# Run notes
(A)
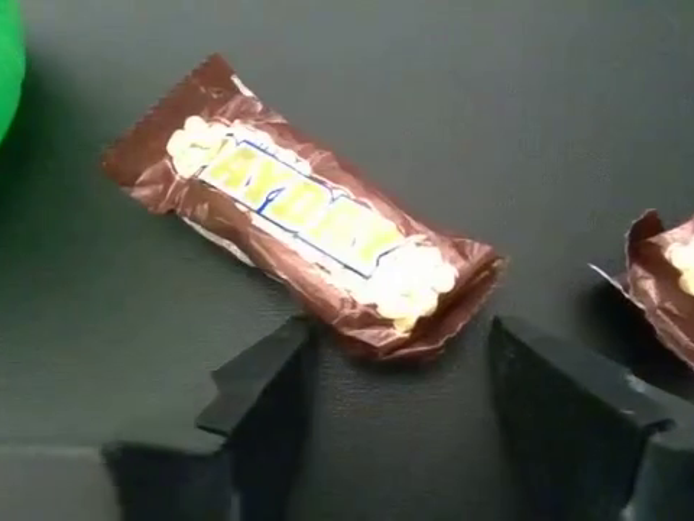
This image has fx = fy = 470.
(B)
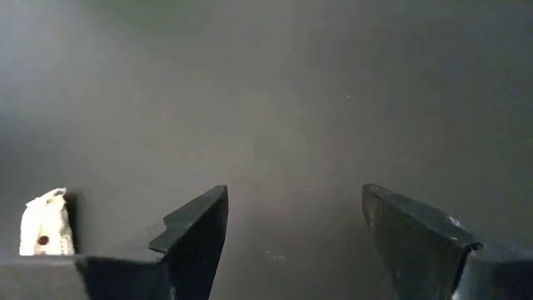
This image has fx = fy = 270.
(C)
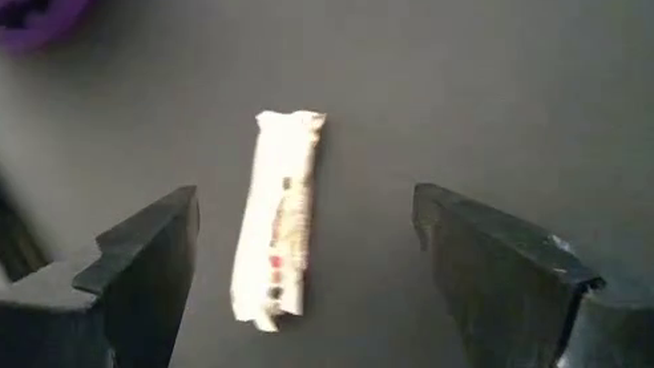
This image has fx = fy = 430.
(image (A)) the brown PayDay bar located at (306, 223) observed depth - 88 mm
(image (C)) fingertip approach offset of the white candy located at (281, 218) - 34 mm
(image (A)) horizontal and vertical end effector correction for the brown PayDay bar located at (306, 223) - Left 20 mm / up 32 mm
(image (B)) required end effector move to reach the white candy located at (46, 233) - Left 128 mm / down 33 mm / forward 21 mm
